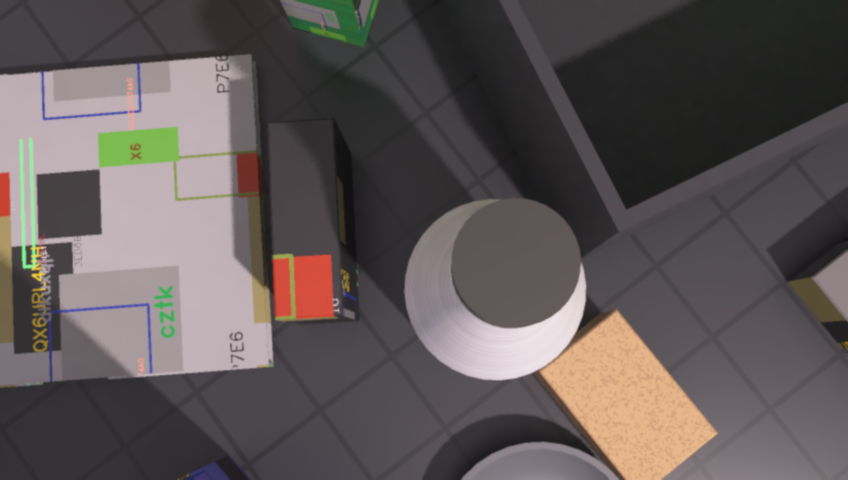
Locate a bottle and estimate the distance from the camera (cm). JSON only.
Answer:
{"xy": [499, 284], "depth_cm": 21.4}

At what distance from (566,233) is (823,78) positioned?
29.5 cm

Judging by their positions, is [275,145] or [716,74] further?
[716,74]

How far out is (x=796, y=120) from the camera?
1.470 ft

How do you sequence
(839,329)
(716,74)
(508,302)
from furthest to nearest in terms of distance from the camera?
(716,74) > (839,329) > (508,302)

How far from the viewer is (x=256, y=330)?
1.422 ft

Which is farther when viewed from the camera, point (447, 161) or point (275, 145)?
point (447, 161)

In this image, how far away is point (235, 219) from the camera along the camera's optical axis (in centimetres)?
44.0

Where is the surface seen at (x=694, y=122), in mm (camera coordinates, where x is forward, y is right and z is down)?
(449, 131, -57)

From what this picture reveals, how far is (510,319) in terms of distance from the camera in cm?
21.3

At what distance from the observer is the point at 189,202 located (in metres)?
0.441

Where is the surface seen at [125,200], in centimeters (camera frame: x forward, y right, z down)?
(44.2, -14.2, -1.9)

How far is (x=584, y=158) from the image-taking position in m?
0.330

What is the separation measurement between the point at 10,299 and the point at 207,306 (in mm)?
94

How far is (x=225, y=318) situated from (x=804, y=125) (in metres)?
0.263

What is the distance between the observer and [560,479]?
0.428m

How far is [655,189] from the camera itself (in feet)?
1.462

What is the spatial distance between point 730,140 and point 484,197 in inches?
4.79
